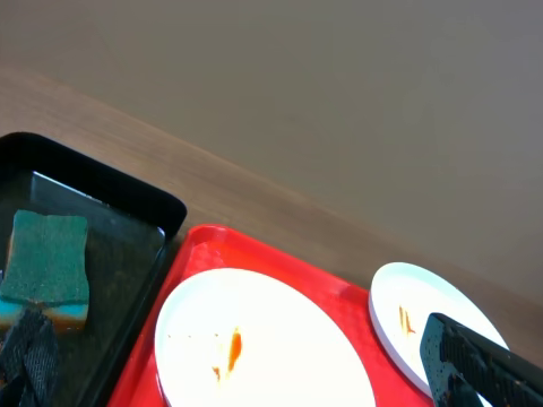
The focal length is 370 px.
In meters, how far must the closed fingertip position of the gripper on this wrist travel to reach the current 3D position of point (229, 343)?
0.225

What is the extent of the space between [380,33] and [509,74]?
0.634 feet

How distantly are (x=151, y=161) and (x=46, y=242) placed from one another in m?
0.255

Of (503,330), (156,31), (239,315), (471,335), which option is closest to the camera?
(471,335)

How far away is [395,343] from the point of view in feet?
1.278

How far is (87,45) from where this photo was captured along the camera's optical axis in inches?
21.40

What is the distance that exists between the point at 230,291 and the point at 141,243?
0.098 meters

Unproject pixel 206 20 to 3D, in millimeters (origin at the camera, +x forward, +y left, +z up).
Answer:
(525, 95, 265)

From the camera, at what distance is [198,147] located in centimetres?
60.9

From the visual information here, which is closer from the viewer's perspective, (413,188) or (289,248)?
(289,248)

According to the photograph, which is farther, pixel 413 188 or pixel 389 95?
pixel 413 188

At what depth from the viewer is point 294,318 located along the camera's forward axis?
0.356 meters

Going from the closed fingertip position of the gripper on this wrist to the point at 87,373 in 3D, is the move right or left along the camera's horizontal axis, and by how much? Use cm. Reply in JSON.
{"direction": "left", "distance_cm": 11.1}

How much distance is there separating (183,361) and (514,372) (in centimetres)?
24.2

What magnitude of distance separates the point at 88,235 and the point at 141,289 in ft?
0.255

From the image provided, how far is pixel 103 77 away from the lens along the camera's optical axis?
1.857 feet

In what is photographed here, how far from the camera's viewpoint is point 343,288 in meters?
0.442

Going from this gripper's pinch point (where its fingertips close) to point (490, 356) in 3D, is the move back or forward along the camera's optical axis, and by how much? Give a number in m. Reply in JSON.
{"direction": "back", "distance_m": 0.020}

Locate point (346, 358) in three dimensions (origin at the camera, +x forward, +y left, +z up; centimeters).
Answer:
(33.4, -6.6, -13.9)

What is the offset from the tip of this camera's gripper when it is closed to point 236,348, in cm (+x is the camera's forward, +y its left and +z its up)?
(20.7, 2.0, -8.6)

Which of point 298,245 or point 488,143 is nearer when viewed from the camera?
point 298,245

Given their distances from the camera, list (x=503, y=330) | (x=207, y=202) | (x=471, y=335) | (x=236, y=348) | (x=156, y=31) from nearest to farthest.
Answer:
(x=471, y=335)
(x=236, y=348)
(x=207, y=202)
(x=156, y=31)
(x=503, y=330)

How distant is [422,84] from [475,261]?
1.148ft

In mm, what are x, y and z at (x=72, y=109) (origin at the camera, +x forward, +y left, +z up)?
(518, 294, 140)

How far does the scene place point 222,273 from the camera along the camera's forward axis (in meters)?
0.340

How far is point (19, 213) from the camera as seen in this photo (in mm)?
272

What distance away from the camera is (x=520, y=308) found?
0.687 m
